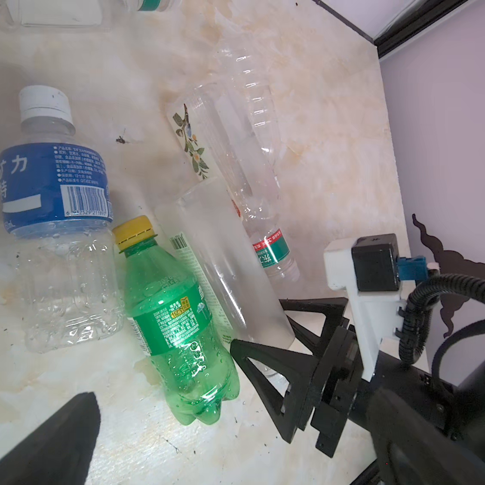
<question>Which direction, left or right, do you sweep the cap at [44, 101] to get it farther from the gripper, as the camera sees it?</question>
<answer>left</answer>
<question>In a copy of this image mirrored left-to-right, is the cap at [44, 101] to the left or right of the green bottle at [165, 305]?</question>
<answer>right</answer>
